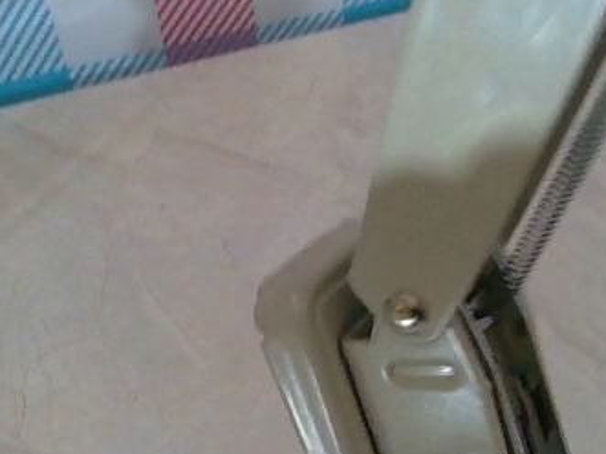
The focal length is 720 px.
Query: Say whether the flat metal strip near x=526, y=32 sits closer to the lens than the spot at pixel x=575, y=346 does. True or false?
Result: True.
Query: Work out whether the spot at pixel x=570, y=24 or the spot at pixel x=149, y=141 is the more distant one. Use a full sentence.
Result: From the camera's viewpoint, the farther of the spot at pixel x=570, y=24 and the spot at pixel x=149, y=141 is the spot at pixel x=149, y=141.
Query: I'd like the distance from the camera to the spot at pixel x=86, y=224. I need it in inches. Tell me briefly.
Result: The depth of the spot at pixel x=86, y=224 is 18.1 inches.
